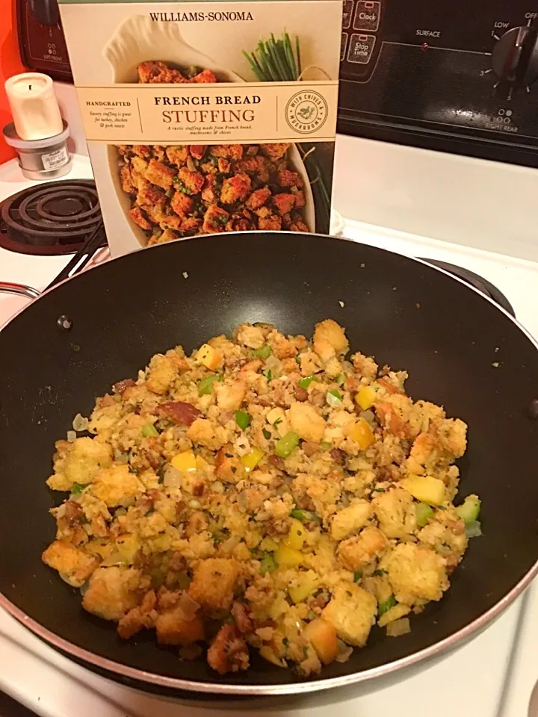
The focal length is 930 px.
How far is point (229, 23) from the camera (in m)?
0.498
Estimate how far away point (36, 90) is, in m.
0.676
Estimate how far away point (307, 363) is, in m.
0.586
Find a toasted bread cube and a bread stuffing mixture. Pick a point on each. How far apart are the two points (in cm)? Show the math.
Toasted bread cube: pixel (78, 462), depth ≈ 52.4 cm
Bread stuffing mixture: pixel (261, 501), depth ≈ 51.6 cm
Gap across the image ≈ 10.5 cm
Depth gap = 52.4 - 51.6 = 0.8 cm
Total distance = √(gap across the image² + depth gap²) = √(10.5² + 0.8²) = 10.5 cm
